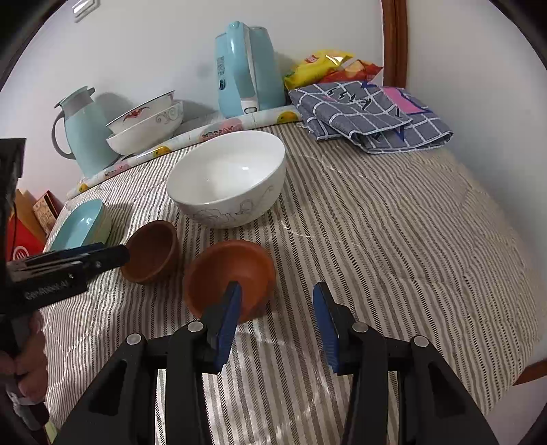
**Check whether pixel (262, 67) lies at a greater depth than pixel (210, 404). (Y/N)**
Y.

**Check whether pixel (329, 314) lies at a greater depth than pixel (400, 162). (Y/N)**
N.

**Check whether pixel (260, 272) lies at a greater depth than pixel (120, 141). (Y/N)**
N.

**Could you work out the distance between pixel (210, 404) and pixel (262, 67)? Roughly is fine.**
0.48 meters.

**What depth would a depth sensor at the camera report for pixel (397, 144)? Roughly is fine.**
0.28 meters.

